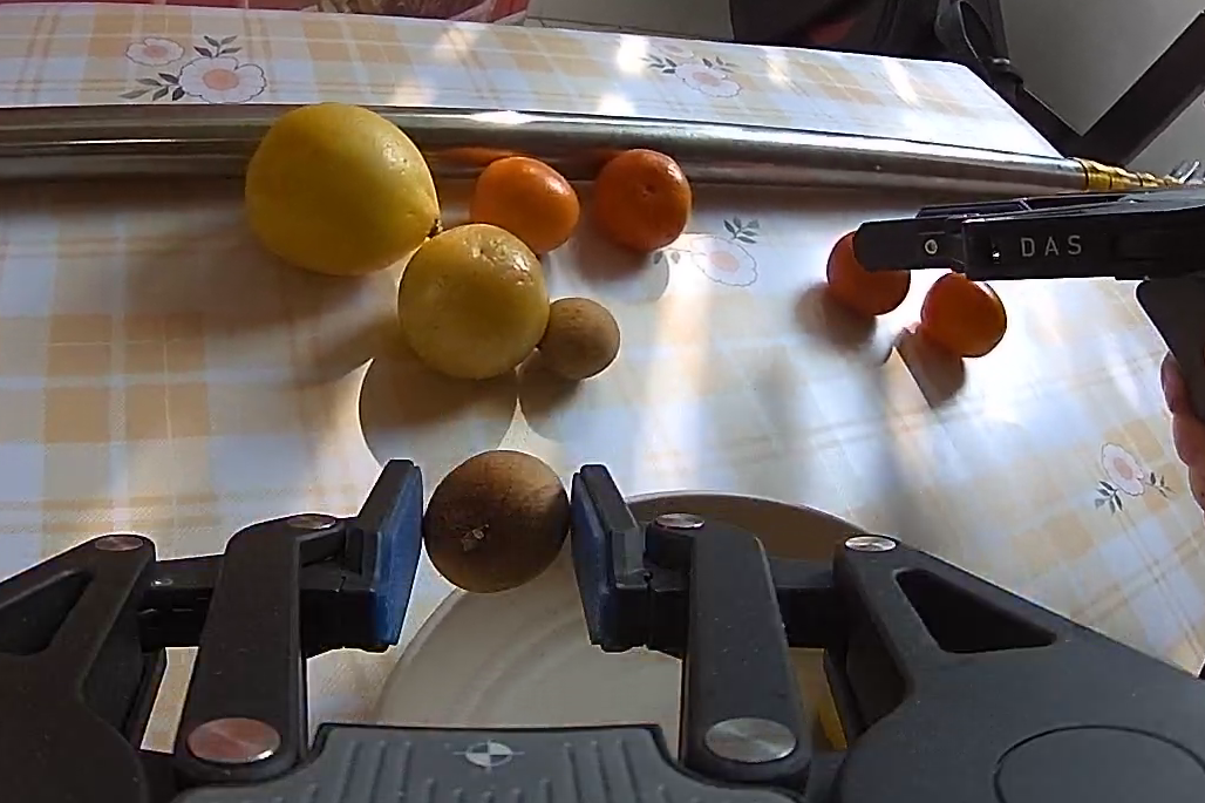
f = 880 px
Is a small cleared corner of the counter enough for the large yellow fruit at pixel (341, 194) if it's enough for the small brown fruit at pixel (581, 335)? no
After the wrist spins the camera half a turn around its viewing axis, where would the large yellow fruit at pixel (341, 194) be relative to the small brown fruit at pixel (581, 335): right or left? right
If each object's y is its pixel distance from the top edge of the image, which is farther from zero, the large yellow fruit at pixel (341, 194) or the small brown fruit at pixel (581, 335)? the small brown fruit
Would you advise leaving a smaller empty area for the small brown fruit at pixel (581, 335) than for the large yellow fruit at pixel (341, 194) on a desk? yes
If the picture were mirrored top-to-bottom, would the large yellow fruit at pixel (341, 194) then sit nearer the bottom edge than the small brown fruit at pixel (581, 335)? yes
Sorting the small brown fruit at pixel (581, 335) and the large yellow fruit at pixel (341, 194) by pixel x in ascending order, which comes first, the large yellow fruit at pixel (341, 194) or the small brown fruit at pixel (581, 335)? the large yellow fruit
